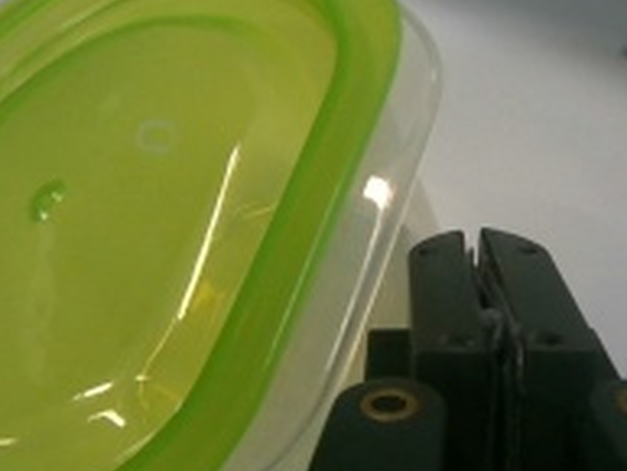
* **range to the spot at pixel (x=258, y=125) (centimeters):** 17.9
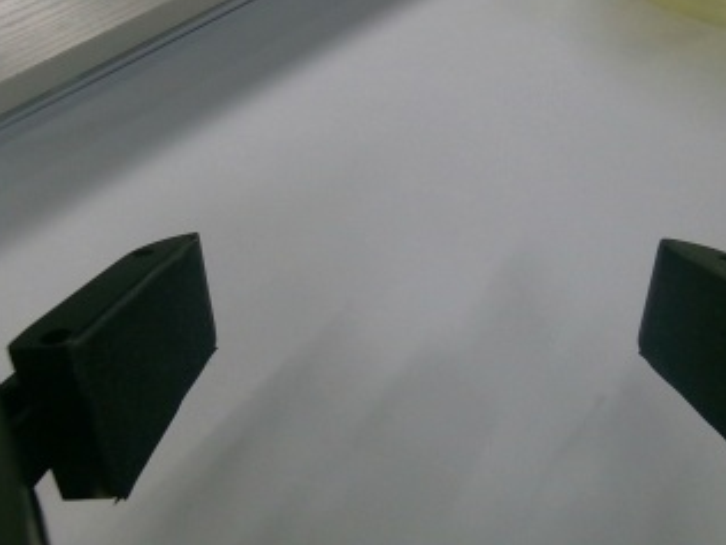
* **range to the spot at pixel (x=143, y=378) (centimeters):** 7.8
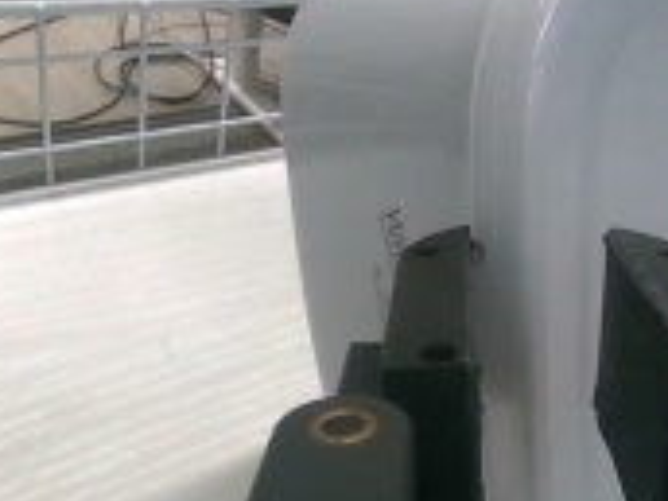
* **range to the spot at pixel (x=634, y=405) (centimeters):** 8.6
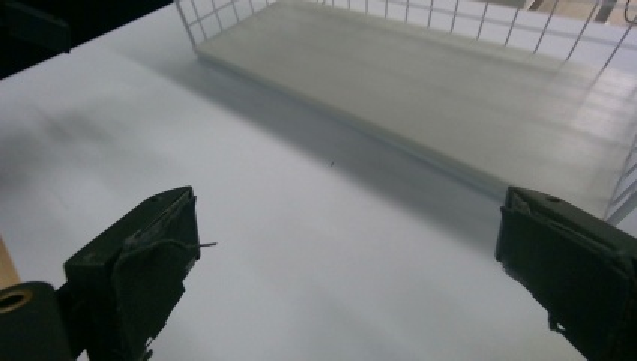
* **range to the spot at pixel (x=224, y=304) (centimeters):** 18.9
